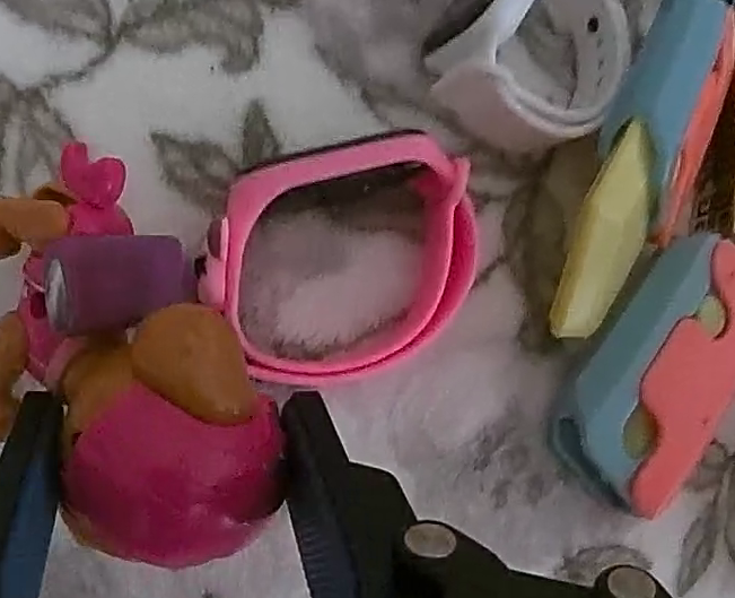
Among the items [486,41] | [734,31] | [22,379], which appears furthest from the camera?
[734,31]

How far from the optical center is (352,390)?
158 mm

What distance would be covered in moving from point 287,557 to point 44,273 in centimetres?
8.5

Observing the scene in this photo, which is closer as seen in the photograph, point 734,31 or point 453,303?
point 453,303

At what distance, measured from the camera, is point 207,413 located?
10.1 cm

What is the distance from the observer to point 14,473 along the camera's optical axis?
84 millimetres

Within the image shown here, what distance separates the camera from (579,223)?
0.154 meters

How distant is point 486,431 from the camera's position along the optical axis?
0.543 feet

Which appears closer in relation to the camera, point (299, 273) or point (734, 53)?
point (299, 273)

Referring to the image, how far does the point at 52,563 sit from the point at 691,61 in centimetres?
19.5

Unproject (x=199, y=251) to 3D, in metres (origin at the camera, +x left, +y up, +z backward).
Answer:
(0.038, 0.011, -0.153)

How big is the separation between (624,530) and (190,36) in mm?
173

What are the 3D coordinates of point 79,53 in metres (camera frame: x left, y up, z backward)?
(0.069, 0.061, -0.152)

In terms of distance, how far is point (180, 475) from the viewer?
0.315 ft

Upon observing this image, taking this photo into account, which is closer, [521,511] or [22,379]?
[22,379]

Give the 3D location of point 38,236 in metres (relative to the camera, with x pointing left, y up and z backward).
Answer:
(0.059, 0.011, -0.115)

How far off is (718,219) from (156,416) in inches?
6.26

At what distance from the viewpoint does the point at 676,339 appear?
162 millimetres

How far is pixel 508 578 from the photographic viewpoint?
0.078 meters

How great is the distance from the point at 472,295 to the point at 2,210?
109mm

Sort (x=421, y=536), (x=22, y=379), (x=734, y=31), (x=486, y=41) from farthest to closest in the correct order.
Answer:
(x=734, y=31)
(x=486, y=41)
(x=22, y=379)
(x=421, y=536)

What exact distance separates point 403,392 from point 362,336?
0.054ft

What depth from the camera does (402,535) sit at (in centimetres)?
8.5
